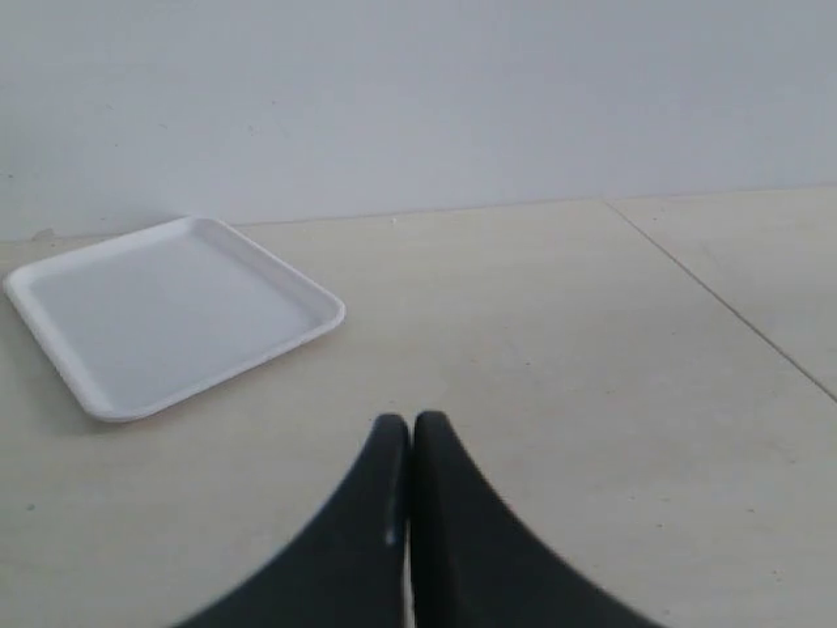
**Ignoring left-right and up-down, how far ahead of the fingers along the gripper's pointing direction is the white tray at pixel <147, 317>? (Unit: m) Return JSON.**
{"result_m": 0.376}

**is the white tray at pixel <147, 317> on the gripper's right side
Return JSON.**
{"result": false}

